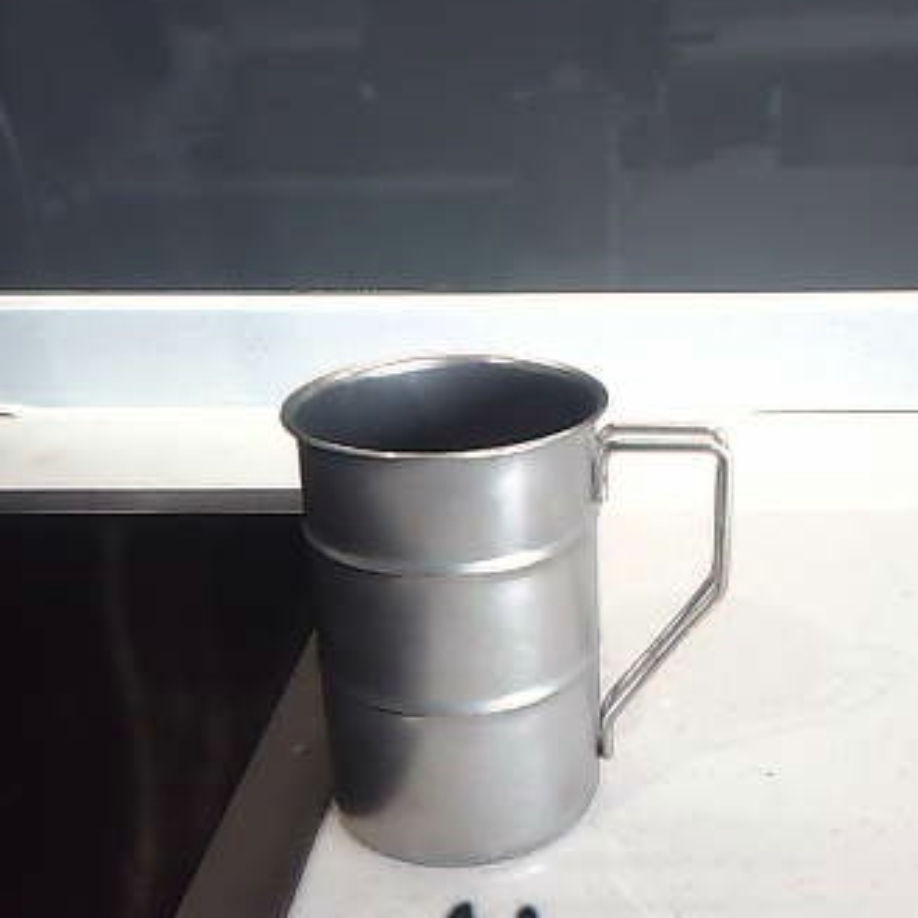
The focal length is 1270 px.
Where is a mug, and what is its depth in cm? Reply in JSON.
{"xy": [450, 470], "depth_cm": 26.2}
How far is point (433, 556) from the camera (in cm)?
27.0
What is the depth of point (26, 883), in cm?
53.8
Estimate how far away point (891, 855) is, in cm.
30.6
